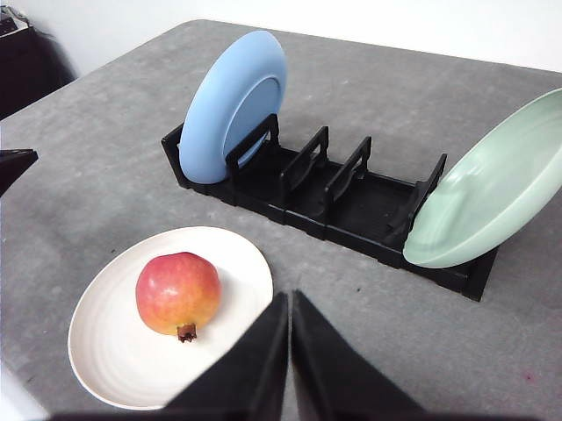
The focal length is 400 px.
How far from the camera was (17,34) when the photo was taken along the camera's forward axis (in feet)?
4.501

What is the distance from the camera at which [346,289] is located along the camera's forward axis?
0.409 m

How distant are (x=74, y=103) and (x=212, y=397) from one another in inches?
33.20

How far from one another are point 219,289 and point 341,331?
124 mm

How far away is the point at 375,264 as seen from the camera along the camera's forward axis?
0.427 metres

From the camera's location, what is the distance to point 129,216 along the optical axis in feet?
1.732

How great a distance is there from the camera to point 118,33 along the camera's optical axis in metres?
1.246

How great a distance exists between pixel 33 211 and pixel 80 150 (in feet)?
0.461

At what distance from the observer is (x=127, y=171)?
1.959ft

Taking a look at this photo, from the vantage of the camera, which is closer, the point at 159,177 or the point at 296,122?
the point at 159,177

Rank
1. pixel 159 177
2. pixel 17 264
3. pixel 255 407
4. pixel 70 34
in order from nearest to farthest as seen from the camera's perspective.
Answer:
pixel 255 407
pixel 17 264
pixel 159 177
pixel 70 34

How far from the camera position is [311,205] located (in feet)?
1.616

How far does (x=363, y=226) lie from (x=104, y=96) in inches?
23.50

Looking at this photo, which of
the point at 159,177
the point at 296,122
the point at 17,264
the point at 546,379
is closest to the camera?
the point at 546,379

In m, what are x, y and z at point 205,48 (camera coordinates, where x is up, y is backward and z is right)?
(0.358, -0.886, -0.184)

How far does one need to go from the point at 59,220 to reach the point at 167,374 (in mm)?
298

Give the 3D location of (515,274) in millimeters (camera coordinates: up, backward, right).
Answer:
(-65, -397, 226)

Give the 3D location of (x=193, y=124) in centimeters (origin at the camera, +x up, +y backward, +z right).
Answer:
(8.8, -41.0, -9.8)

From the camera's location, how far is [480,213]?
0.375 metres

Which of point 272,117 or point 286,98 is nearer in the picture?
point 272,117

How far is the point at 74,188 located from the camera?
583mm

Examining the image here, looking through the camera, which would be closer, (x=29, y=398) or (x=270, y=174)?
(x=29, y=398)

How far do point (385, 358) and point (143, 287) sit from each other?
22.6 centimetres
